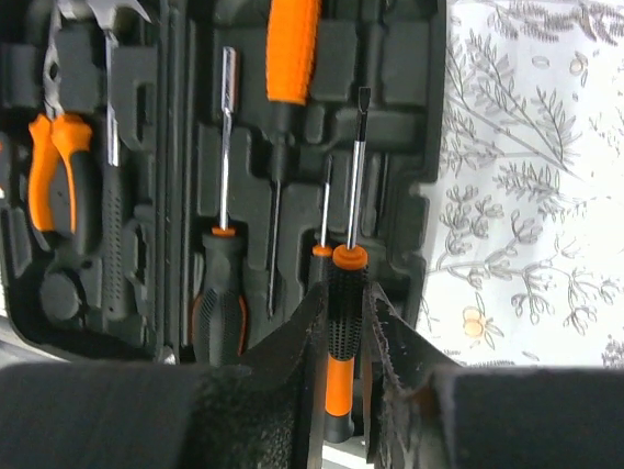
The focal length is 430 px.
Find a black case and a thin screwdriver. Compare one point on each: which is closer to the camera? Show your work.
Black case: at (382, 31), depth ≈ 21.0 cm
Thin screwdriver: at (350, 256), depth ≈ 13.5 cm
Depths: 13.5 < 21.0
Closer: thin screwdriver
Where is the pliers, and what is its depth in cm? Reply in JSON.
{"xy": [60, 134], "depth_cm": 27.4}
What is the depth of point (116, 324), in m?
0.300
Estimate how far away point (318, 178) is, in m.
0.231
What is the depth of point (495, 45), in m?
0.214
